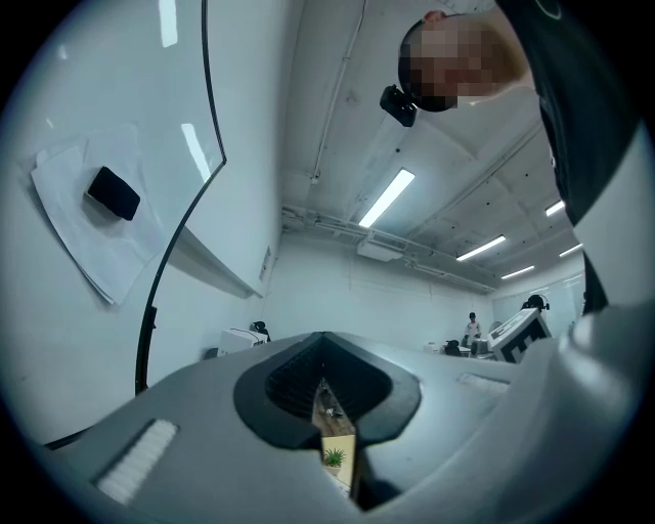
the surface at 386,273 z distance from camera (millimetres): 3822
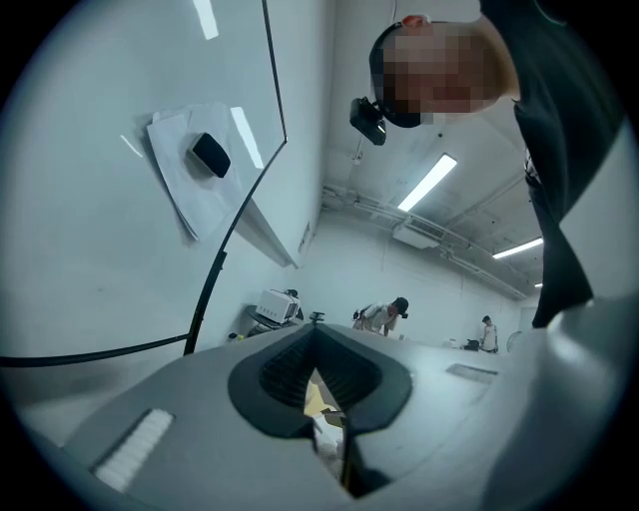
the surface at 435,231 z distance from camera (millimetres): 2801
